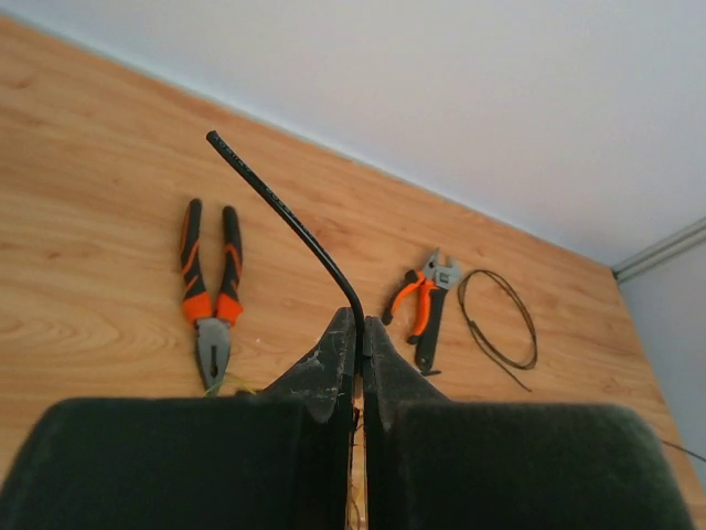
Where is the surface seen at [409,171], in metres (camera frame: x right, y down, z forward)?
(0.080, -0.155, 0.688)

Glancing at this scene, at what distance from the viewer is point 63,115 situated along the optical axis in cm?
43.0

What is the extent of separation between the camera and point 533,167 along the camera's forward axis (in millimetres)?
695

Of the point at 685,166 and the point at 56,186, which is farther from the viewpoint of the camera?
the point at 685,166

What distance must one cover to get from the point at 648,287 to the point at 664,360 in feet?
0.51

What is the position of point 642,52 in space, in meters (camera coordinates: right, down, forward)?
(0.359, -0.275, 0.541)

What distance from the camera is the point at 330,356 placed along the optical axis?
0.336ft

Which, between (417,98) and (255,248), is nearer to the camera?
(255,248)

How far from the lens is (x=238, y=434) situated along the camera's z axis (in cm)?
3.2

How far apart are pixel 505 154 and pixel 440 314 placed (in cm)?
29.1

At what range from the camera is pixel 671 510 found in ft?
0.10

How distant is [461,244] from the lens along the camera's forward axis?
26.50 inches

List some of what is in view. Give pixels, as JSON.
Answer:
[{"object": "zip tie", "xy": [281, 213]}, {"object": "small wire coil", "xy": [499, 321]}]

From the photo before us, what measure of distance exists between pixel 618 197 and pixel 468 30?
44.7 cm

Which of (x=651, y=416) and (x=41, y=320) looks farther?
(x=651, y=416)

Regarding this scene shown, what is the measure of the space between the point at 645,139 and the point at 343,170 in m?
0.47

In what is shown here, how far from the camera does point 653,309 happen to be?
0.88 metres

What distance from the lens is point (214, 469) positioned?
31 millimetres
